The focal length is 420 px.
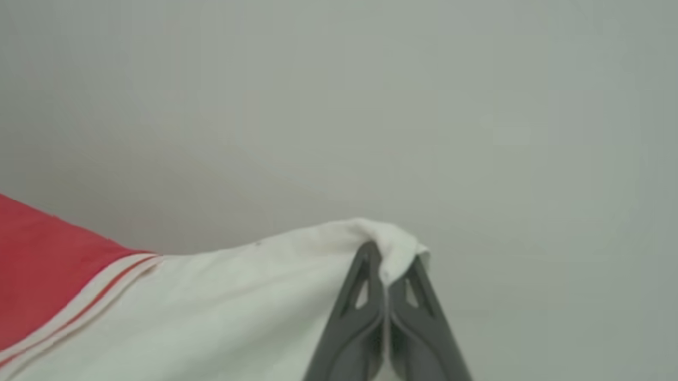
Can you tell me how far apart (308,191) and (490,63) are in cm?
18.1

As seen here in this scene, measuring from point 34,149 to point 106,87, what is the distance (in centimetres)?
11.1

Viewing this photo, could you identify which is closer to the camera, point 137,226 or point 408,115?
point 408,115

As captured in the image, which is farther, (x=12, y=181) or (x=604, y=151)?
(x=12, y=181)

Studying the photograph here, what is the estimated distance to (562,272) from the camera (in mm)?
348

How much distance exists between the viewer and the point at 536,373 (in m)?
0.390

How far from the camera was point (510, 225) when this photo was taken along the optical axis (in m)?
0.346

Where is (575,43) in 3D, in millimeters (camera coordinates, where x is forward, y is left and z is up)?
(293, -168, 106)

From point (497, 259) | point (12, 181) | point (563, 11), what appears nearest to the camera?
point (563, 11)

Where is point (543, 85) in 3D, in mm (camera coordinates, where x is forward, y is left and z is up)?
(305, -151, 79)

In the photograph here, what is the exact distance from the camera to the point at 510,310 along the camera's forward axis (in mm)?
373

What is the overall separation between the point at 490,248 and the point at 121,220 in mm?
357

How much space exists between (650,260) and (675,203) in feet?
0.173

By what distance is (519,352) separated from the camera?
0.387 meters

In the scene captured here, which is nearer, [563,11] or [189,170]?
[563,11]

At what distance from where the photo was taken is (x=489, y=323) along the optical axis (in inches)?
15.06

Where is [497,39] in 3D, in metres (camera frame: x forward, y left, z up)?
(0.305, -0.115, 0.111)

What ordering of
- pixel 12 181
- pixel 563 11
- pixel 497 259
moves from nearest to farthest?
pixel 563 11
pixel 497 259
pixel 12 181

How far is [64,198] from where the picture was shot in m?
0.442

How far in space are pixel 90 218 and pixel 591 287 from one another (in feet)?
1.593

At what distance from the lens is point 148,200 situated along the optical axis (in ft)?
1.376

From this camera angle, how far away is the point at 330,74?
13.35 inches

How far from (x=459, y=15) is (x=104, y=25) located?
0.928 feet
